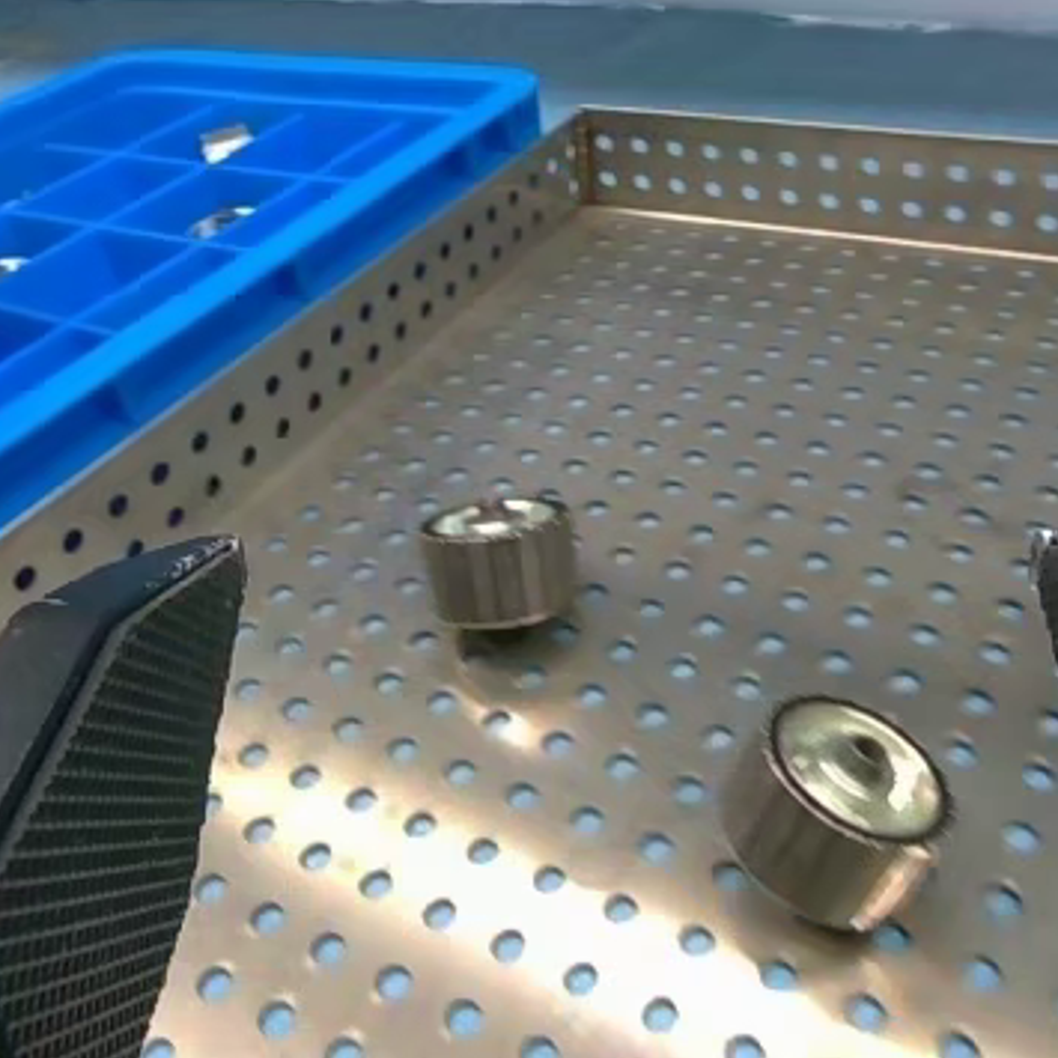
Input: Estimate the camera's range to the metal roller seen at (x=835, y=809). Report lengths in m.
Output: Approx. 0.203 meters.
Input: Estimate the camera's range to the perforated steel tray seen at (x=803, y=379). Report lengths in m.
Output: Approx. 0.370 meters.
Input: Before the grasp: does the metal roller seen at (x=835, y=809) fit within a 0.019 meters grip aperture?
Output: No.
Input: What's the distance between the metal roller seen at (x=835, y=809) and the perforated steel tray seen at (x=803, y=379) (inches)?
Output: Approx. 7.5 inches.
